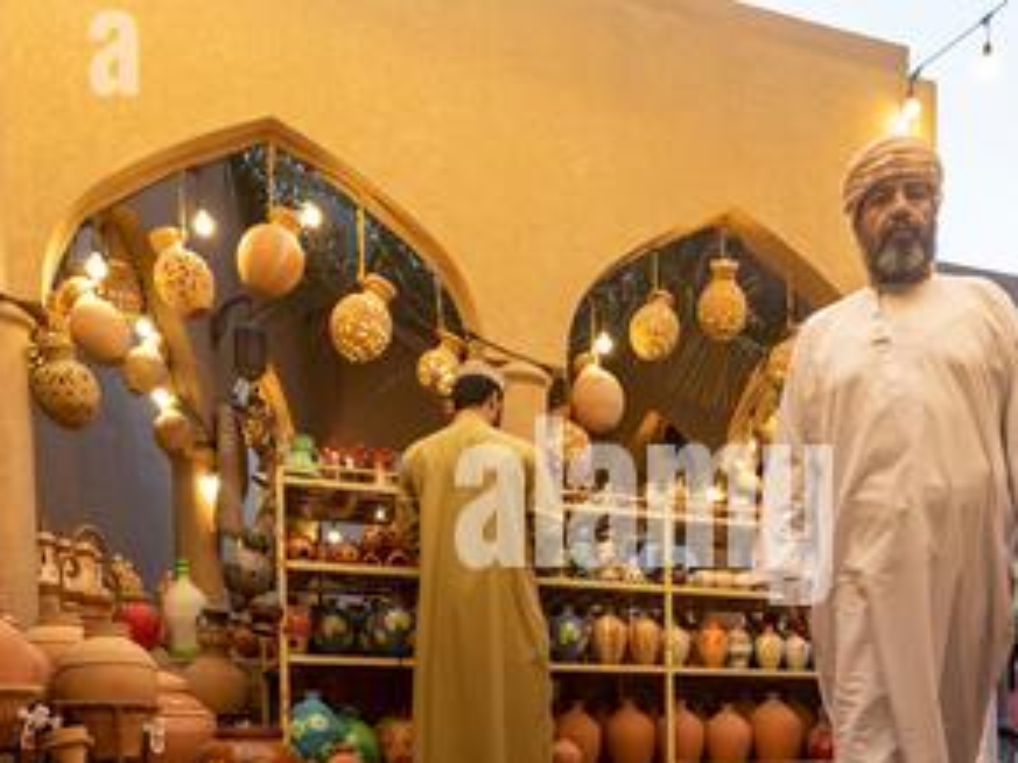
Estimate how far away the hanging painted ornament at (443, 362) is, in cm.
756.8
